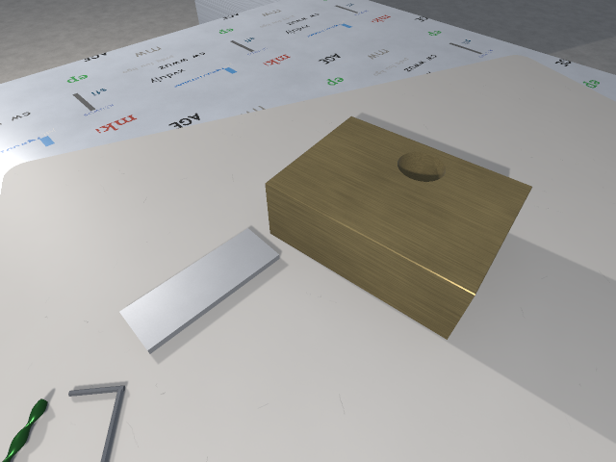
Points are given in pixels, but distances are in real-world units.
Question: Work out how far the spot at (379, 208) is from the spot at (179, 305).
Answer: About 13.6 centimeters

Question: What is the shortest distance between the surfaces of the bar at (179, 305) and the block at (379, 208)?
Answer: About 1.1 centimeters

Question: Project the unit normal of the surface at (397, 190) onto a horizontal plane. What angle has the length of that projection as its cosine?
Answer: About 90 deg

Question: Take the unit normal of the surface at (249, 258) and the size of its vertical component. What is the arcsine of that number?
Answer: About 90 deg

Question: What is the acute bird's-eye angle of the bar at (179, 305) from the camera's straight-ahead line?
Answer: About 45 deg

